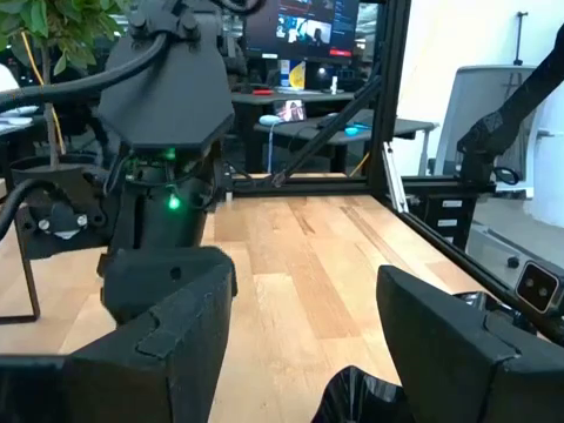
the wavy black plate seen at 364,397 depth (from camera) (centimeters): 26.3
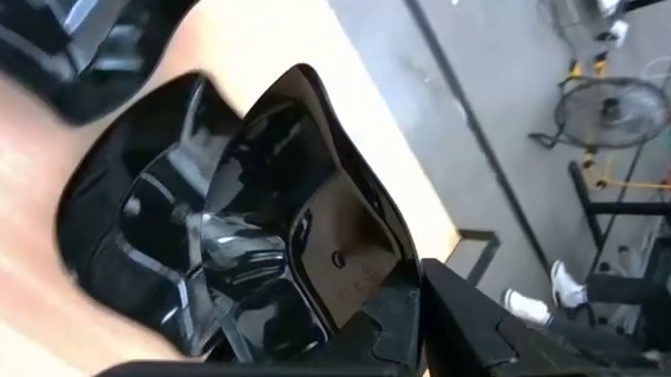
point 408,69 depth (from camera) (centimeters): 168.7
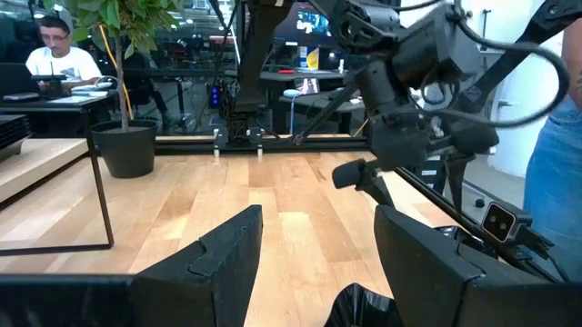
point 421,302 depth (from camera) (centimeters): 7.5
